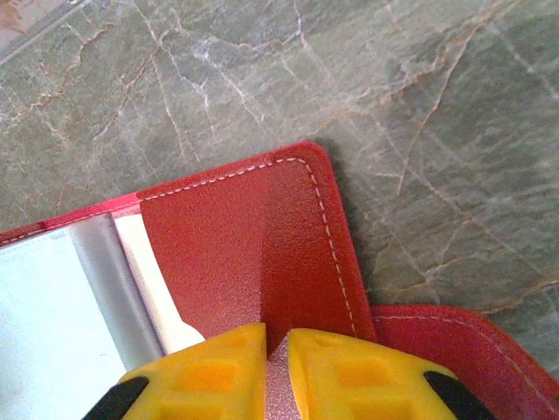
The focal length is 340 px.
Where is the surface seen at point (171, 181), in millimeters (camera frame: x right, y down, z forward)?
(-30, -7, 91)

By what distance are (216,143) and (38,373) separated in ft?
0.352

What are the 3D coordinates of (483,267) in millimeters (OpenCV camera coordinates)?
(40, 12, 68)

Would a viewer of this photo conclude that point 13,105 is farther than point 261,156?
Yes

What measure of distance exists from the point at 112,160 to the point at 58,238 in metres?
0.028

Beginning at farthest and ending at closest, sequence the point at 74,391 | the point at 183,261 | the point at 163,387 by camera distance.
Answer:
the point at 74,391 → the point at 183,261 → the point at 163,387

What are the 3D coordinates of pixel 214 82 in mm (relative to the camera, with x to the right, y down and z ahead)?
(-16, -29, 80)

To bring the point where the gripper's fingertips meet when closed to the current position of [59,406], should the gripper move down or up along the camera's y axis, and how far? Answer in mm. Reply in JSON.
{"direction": "down", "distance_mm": 36}

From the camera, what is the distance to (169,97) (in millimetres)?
87

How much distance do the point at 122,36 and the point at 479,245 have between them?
9.7cm

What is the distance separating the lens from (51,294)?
0.354 feet

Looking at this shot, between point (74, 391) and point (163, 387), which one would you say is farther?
point (74, 391)

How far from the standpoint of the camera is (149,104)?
9.0cm

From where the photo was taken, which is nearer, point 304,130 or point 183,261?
point 304,130

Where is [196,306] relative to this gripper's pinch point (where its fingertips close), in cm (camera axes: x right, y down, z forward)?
(-2.5, -0.6, 0.5)

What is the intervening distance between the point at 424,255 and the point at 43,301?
0.117 metres

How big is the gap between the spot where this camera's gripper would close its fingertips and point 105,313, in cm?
5.5

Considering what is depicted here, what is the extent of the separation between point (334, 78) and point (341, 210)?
2.7 cm

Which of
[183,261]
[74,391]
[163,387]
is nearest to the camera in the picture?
[163,387]

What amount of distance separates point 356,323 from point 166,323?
0.202 feet

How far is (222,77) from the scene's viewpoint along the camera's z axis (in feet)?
0.259

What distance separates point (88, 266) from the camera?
0.100m

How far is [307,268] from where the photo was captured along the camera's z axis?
7.9cm

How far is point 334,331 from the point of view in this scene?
81 millimetres

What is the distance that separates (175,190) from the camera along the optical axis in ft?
0.297

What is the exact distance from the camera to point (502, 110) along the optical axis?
59mm

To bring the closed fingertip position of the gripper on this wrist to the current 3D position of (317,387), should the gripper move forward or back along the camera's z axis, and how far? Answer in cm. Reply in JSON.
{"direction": "back", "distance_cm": 3.2}
